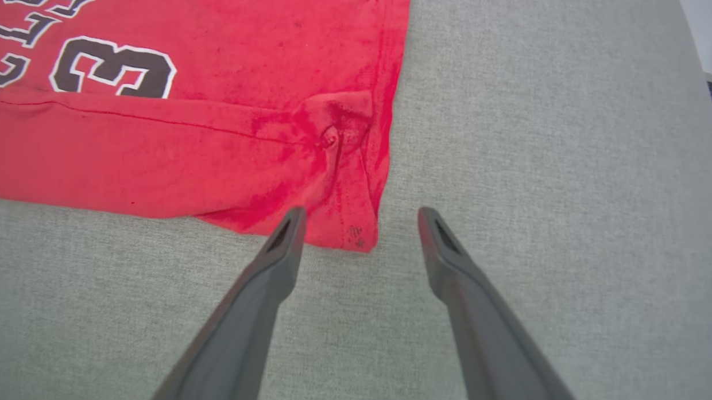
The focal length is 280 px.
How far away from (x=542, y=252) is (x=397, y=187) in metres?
0.10

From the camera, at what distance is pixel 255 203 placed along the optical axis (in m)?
0.16

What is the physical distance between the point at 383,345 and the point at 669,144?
25.7 cm

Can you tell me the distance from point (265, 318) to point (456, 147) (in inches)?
5.97

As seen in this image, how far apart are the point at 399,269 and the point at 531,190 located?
100 millimetres

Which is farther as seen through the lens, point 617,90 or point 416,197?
point 617,90

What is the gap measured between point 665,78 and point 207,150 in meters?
0.35

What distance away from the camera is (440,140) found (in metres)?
0.18

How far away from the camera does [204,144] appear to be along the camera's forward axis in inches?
6.40

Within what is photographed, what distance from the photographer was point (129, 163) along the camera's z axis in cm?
15.9

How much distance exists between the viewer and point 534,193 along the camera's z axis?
0.583ft

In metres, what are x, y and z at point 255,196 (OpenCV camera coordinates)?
(-0.057, -0.002, 0.159)

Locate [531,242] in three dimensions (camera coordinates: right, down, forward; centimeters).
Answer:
(11.0, 2.6, 17.2)

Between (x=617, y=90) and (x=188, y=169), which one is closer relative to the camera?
(x=188, y=169)

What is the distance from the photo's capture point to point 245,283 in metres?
0.07

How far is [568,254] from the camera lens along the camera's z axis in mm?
174

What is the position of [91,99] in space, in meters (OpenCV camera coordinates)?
(-0.161, -0.061, 0.164)

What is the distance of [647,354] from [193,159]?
1.012 feet

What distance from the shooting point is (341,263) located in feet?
0.53

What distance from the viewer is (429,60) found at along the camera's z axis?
189mm
